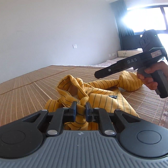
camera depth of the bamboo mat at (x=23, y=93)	0.52 m
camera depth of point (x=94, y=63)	2.36 m
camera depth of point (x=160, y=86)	0.19 m
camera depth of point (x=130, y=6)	2.17 m
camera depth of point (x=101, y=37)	2.38 m
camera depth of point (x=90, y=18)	2.07 m
